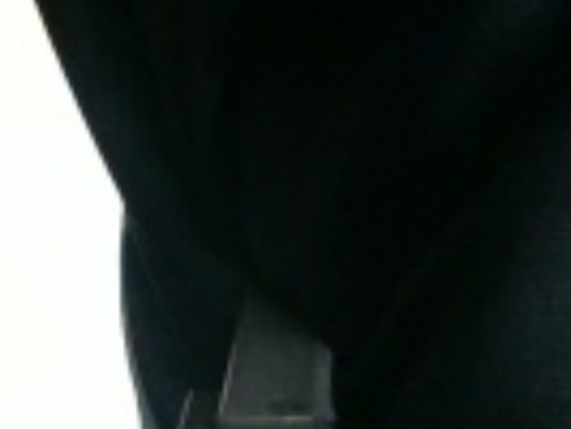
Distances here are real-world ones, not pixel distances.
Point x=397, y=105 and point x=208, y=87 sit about 0.02 m from each other.
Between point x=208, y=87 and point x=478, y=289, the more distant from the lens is point x=208, y=87.
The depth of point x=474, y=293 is 0.07 m.
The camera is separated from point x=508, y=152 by 0.07 m.
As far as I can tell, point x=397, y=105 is 0.07 m from the camera.
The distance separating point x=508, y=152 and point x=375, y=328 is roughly 0.02 m.
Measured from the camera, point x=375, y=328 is 0.08 m away.
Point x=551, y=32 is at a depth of 0.07 m.
